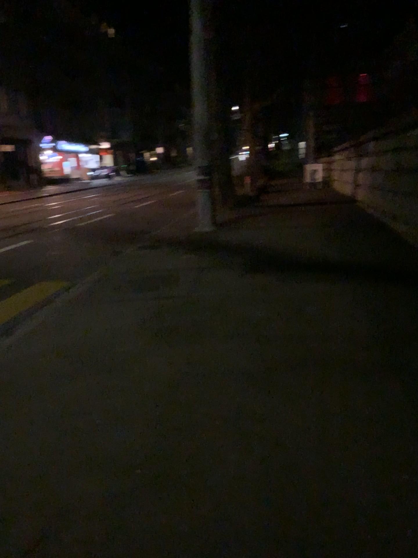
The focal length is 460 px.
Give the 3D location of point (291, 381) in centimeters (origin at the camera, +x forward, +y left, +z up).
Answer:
(340, -61, -80)

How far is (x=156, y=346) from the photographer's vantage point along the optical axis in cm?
431

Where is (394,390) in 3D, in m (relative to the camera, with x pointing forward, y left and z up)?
(3.18, -1.28, -0.80)

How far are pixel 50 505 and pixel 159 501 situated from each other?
1.76 feet

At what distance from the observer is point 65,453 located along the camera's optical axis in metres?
2.74

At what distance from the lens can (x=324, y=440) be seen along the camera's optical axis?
8.70 feet

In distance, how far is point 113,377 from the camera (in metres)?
3.75

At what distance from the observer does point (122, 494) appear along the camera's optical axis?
2.32 m

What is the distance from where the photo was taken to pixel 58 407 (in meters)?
3.32

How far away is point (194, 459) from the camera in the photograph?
2.57 metres

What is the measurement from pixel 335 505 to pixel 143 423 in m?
1.33

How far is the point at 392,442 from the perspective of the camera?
2604 mm

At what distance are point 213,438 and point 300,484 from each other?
25.0 inches

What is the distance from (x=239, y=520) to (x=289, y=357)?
6.08ft

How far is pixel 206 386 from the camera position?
11.3 ft

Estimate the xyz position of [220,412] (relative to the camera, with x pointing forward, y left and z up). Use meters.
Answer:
(3.06, -0.08, -0.92)
